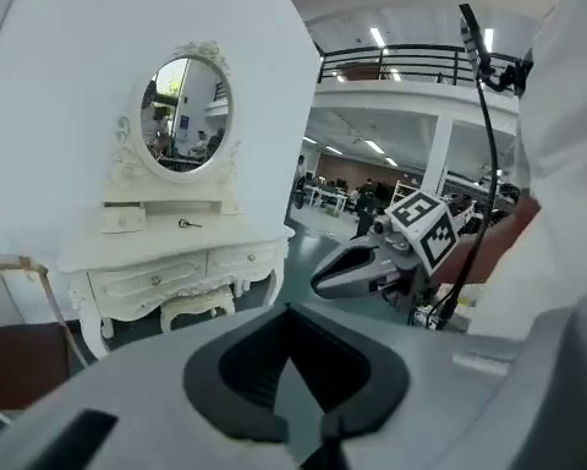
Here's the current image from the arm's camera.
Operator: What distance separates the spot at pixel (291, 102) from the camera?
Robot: 1.257 metres
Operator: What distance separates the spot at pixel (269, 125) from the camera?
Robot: 1.197 metres
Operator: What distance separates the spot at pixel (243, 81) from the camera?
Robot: 0.884 metres
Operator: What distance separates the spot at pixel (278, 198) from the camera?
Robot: 1.606 metres
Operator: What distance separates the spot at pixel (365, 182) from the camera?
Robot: 5.366 metres
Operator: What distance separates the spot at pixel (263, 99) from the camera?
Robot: 1.058 metres
